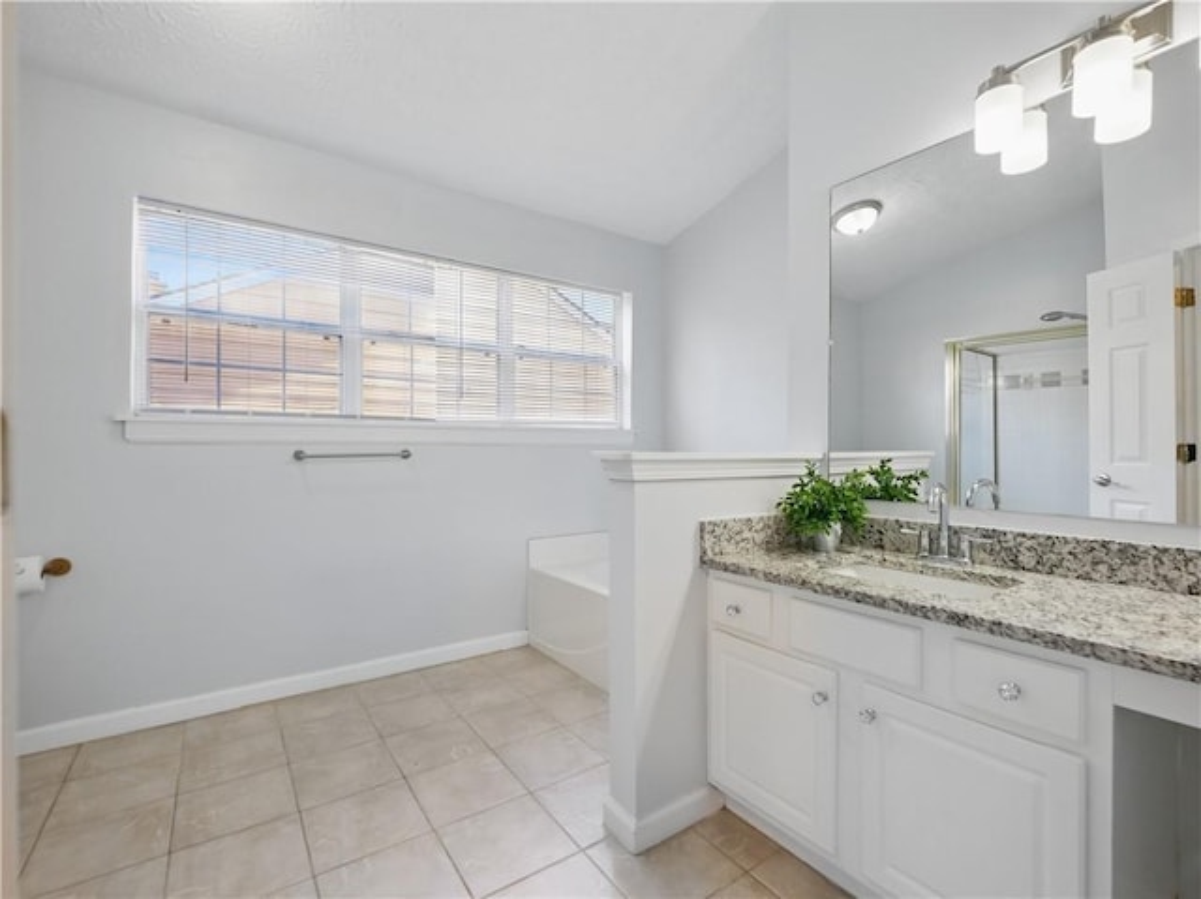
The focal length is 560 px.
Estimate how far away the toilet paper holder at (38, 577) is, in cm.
196.6
